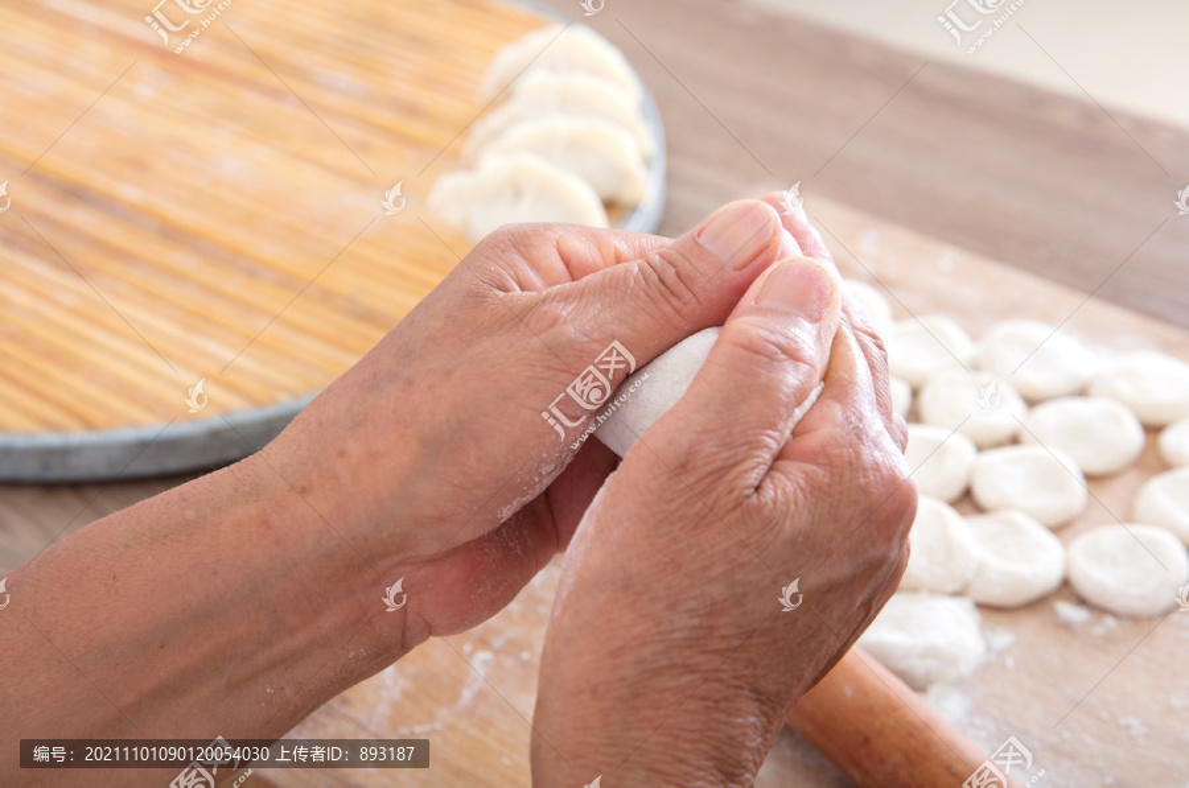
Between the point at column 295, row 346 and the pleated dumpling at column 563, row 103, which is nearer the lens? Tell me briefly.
the point at column 295, row 346

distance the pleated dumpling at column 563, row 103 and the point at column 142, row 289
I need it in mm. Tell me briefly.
Roughly 199 millimeters.

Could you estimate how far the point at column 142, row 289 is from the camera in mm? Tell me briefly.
I'd estimate 524 millimeters.

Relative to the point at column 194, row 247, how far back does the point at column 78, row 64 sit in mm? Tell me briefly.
It's 91 millimeters deeper.

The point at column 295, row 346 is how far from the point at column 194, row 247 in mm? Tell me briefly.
Estimated: 72 millimeters.

